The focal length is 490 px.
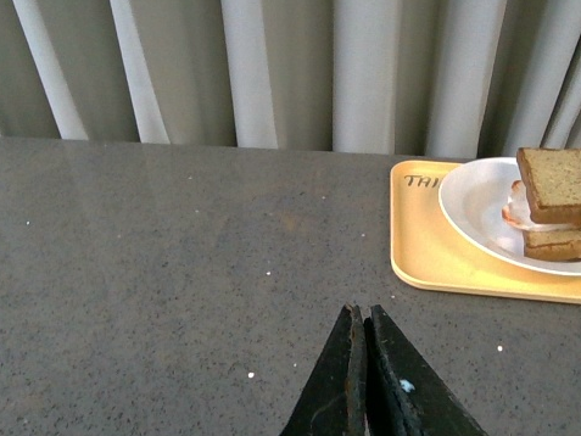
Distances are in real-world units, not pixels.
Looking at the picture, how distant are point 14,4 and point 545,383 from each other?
0.708 m

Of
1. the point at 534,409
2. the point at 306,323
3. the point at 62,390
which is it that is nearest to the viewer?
the point at 534,409

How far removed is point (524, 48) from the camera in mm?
557

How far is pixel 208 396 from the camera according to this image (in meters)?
0.345

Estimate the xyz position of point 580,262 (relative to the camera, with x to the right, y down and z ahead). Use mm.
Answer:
(261, 40, 422)

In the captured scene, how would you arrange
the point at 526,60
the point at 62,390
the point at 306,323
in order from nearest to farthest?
the point at 62,390
the point at 306,323
the point at 526,60

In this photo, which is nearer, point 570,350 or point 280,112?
point 570,350

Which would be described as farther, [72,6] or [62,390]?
[72,6]

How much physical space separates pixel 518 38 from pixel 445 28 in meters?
0.092

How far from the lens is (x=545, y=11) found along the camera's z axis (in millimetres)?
520

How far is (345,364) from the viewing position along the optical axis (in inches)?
3.08

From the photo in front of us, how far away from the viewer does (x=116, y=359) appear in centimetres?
37.6

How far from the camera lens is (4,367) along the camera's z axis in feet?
1.227

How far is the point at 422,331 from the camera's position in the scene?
0.388 metres

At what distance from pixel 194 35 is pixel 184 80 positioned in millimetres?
58

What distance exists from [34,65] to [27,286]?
14.44 inches

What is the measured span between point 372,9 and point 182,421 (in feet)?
1.442

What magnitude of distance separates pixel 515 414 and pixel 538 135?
39.6 cm

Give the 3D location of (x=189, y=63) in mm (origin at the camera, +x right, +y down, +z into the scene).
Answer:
(-128, -196, 623)

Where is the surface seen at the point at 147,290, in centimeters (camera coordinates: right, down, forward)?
(-12.7, 6.5, 44.1)

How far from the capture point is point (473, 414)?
324 mm

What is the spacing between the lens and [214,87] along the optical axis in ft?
2.140
